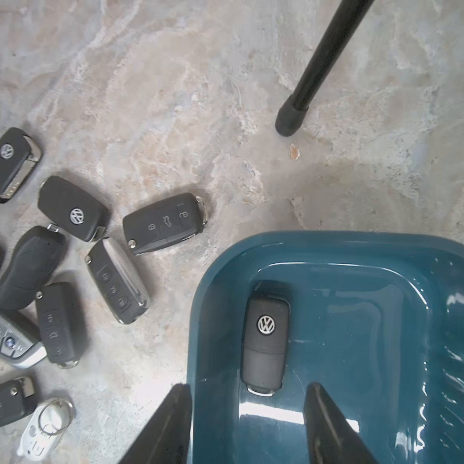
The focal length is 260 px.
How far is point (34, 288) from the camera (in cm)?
23.6
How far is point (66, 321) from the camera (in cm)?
22.6
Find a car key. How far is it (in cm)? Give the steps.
Pixel: (266, 341)
Edge pixels: (258, 394), (271, 296)
Apparent size = sqrt((271 - 258)^2 + (394 - 296)^2) = 99 px
Actual size: about 6.8 cm
Distance = focal length * actual size / apparent size = 260 * 6.8 / 99 = 17.9 cm
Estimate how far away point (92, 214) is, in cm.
22.0
